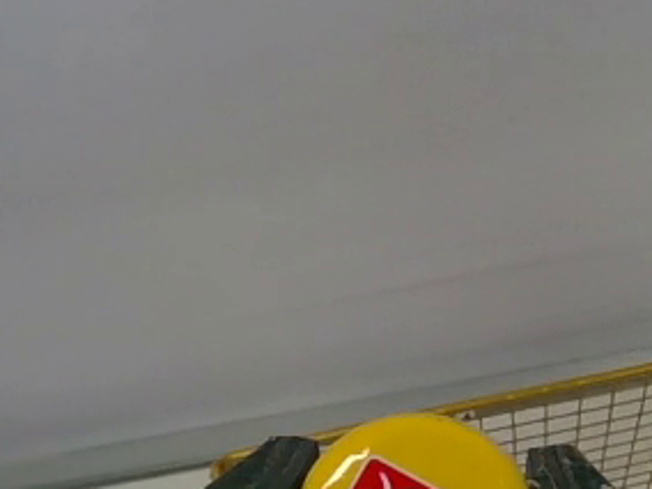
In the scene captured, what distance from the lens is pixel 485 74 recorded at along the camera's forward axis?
411 mm

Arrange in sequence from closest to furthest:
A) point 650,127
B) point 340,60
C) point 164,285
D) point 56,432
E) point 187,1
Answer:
point 187,1
point 340,60
point 650,127
point 164,285
point 56,432

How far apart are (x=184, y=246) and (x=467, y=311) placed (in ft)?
0.582

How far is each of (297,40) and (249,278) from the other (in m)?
0.162

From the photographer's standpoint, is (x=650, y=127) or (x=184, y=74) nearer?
(x=184, y=74)

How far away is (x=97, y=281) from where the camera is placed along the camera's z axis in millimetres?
504

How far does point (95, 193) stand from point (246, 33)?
11.9 centimetres

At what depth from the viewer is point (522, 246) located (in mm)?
508

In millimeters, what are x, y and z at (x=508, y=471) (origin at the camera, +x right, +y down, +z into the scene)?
(24, 30, 113)

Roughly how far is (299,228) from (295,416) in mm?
186

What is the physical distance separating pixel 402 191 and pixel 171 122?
119mm

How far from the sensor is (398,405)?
2.003 ft

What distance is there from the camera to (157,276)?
50.4cm

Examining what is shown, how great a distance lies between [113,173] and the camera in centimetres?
44.2

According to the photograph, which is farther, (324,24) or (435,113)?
(435,113)

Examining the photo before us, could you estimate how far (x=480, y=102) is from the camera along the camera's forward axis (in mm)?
423

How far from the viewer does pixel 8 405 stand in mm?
591

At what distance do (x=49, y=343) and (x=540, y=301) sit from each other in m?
0.295

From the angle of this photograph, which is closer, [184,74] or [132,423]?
[184,74]

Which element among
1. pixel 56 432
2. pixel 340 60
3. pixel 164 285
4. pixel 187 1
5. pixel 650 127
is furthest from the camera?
pixel 56 432

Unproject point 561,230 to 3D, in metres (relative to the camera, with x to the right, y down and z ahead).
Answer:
(0.133, -0.008, 0.500)

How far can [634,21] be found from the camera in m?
0.393

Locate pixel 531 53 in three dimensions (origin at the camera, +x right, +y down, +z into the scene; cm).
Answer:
(9.2, -8.4, 40.3)
